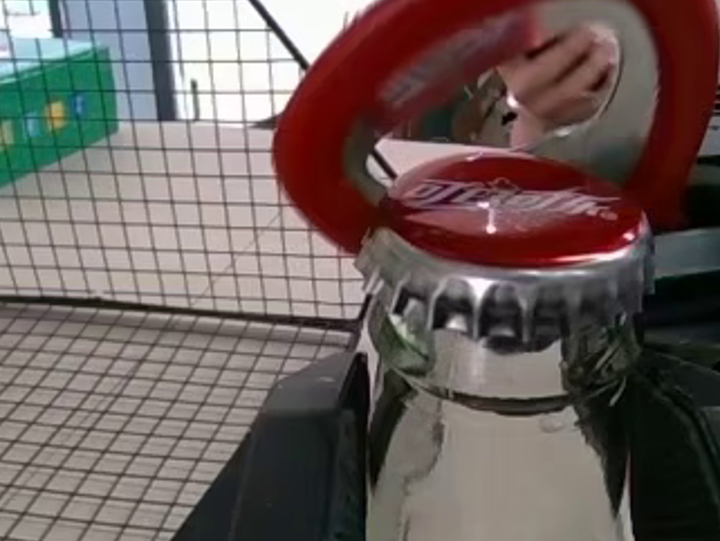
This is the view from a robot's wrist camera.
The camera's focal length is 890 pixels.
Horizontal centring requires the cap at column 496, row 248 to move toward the left.
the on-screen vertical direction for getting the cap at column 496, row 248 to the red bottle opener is up
